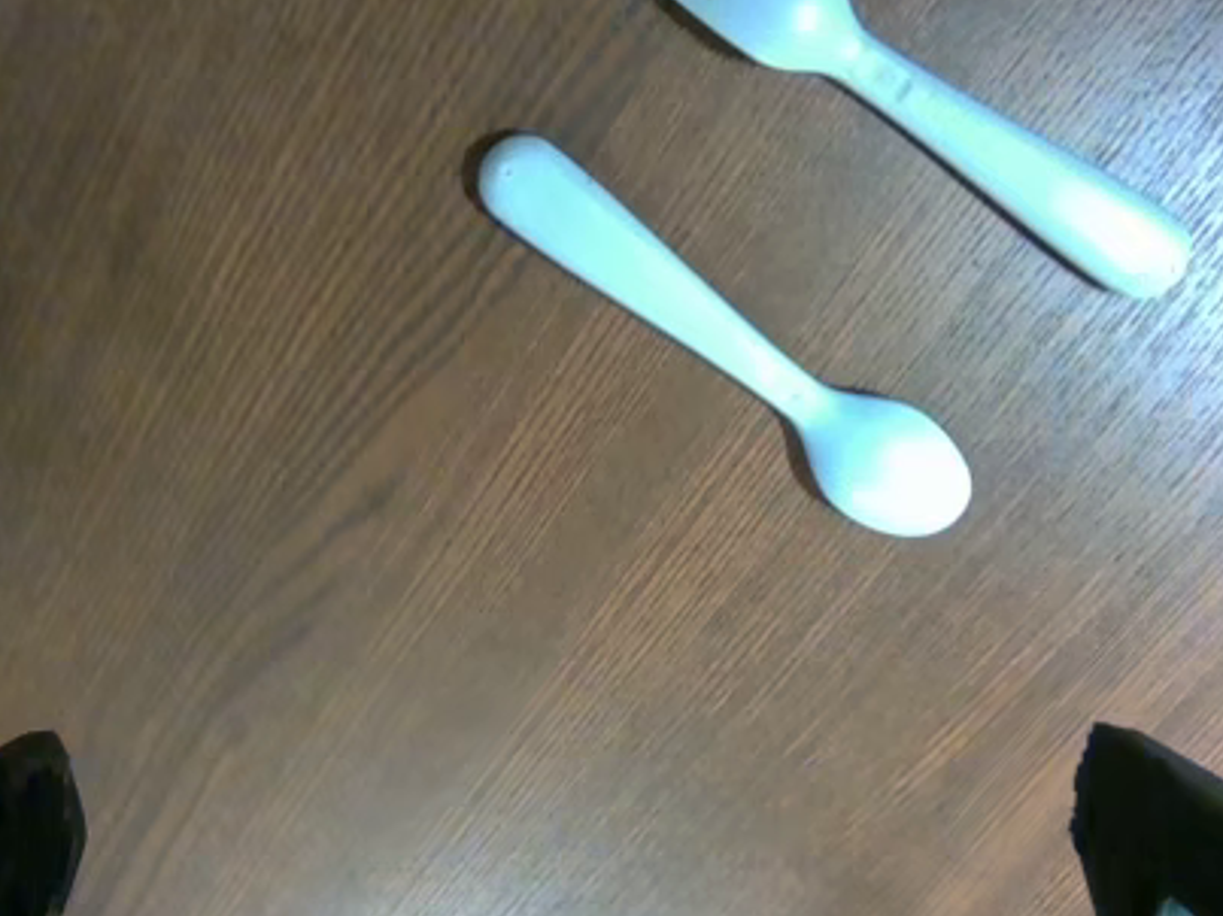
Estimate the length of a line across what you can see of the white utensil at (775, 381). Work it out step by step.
True size ≈ 15.6 cm
Edge pixels: (484, 163), (957, 518)
Apparent size = √((957 - 484)² + (518 - 163)²) = 591 px
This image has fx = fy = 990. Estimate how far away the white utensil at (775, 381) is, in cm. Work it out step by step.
Distance = focal length · true size / apparent size = 990 · 15.6 / 591 = 26.1 cm
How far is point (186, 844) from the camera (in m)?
0.316
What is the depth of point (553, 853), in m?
0.316
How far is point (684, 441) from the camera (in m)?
0.267
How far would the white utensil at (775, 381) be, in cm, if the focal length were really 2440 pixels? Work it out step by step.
Distance = focal length · true size / apparent size = 2440 · 15.6 / 591 = 64.4 cm
